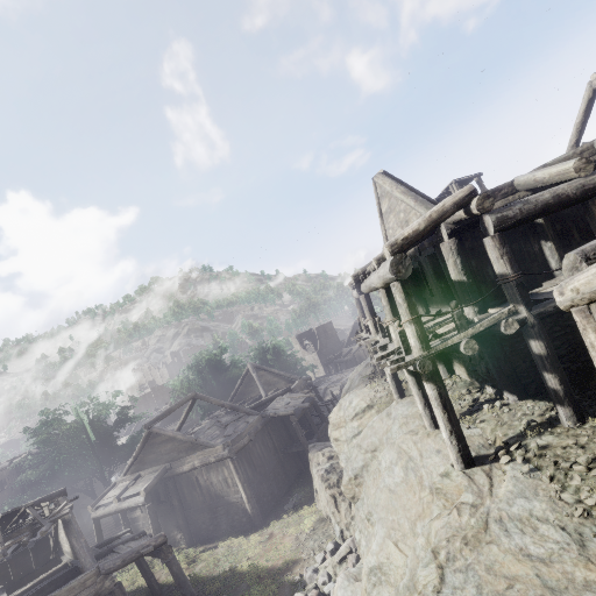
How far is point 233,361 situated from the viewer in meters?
45.4

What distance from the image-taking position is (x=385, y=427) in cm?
1360

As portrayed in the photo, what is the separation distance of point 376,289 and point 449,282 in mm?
2194

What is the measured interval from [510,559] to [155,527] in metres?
20.8

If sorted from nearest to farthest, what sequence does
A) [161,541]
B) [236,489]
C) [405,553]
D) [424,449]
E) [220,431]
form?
[405,553], [424,449], [161,541], [236,489], [220,431]

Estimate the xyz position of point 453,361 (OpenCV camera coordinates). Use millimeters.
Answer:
(5896, 2420, 14494)

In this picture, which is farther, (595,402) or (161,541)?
(161,541)

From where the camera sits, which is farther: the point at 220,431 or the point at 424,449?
the point at 220,431

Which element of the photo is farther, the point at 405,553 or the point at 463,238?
the point at 463,238

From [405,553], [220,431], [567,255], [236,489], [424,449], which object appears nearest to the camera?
[567,255]

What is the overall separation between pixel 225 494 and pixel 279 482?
433 centimetres

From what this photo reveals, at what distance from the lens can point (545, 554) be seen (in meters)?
5.44

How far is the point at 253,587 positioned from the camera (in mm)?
14066

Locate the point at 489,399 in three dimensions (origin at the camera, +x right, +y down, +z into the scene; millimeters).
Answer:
(5416, 2894, 10854)

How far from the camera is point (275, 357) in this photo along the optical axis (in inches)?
2102

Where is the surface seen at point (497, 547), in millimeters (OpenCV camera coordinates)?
(3050, 3833, 5903)

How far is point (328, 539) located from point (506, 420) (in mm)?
11099

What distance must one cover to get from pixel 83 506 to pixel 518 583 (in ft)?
132

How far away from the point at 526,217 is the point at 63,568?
21313 millimetres

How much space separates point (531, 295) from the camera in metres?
9.85

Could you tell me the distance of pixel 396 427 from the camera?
12867mm

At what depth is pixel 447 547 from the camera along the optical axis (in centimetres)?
627

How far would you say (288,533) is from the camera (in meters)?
18.4
